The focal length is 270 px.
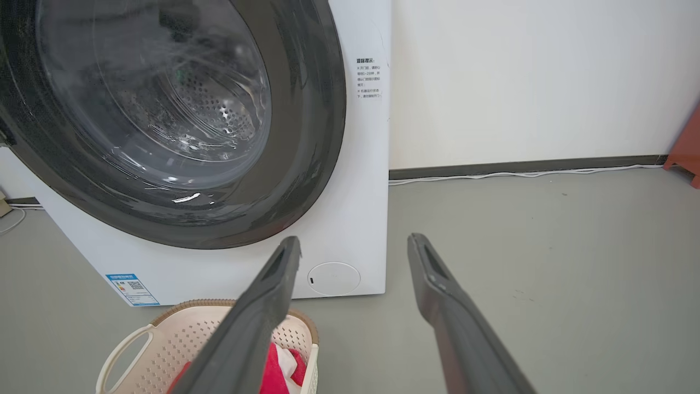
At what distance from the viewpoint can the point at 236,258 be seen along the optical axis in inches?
21.39

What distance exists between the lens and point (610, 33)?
790mm

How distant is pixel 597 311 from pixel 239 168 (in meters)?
0.78

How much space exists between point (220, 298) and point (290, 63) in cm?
53.4

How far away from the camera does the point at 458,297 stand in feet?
0.25

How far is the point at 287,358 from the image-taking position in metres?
0.48

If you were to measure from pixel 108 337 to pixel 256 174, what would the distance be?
0.58 meters

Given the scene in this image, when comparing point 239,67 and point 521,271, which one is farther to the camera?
point 521,271

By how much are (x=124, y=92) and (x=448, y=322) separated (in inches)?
20.79

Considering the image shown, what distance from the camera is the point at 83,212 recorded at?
46.8 centimetres

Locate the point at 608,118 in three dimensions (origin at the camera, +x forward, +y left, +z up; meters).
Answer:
(0.969, -0.993, 0.387)

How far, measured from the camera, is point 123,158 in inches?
16.23

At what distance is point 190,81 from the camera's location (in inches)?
15.02

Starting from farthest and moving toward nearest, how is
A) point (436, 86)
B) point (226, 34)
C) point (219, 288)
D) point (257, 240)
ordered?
point (436, 86) > point (219, 288) > point (257, 240) > point (226, 34)

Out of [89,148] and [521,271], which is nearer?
[89,148]

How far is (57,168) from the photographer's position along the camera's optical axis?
387 millimetres

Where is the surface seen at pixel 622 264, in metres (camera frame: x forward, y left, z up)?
(0.660, -0.709, -0.116)

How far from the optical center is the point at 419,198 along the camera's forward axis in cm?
98.1

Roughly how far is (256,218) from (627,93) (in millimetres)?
1339

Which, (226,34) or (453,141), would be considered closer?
(226,34)

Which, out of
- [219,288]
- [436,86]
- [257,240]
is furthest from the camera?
[436,86]

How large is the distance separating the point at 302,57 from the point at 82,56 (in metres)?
0.32

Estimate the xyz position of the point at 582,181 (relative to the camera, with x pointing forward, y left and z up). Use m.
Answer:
(0.995, -0.899, 0.147)
